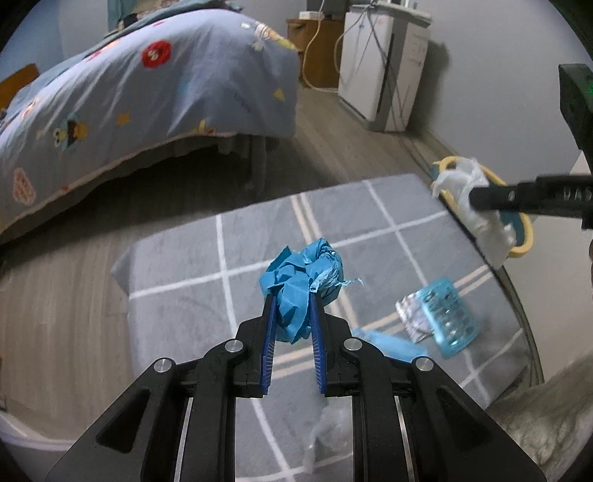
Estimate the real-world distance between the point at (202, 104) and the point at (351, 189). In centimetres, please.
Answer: Roughly 38.3 centimetres.
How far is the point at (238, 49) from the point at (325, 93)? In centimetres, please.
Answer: Straight line: 105.4 centimetres.
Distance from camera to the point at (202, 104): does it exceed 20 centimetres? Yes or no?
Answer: yes
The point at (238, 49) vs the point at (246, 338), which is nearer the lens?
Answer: The point at (246, 338), I think.
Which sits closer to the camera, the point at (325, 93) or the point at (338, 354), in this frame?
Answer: The point at (338, 354) is closest.
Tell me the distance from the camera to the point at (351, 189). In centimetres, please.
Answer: Somewhere near 37.4 centimetres.
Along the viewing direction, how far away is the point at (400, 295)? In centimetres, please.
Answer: It's about 27.0 centimetres away.
